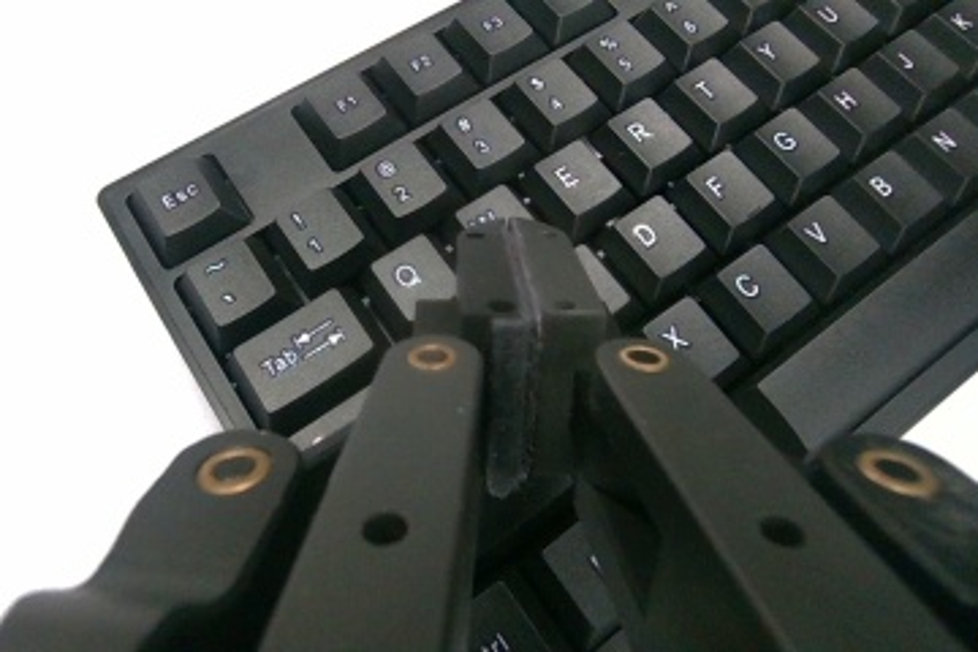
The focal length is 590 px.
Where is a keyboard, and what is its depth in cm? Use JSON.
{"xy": [770, 150], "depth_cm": 11.8}
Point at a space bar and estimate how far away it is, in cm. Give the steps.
Position in the image: (819, 395)
Edge pixels: (888, 281), (944, 351)
Size in pixels = √((944 - 888)² + (351 - 281)²) = 90 px
Actual size ≈ 1.6 cm
Distance from the camera = focal length × actual size / size in pixels = 590 × 1.6 / 90 = 10.5 cm
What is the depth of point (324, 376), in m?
0.10
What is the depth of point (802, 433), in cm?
10.0
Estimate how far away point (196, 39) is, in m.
0.15
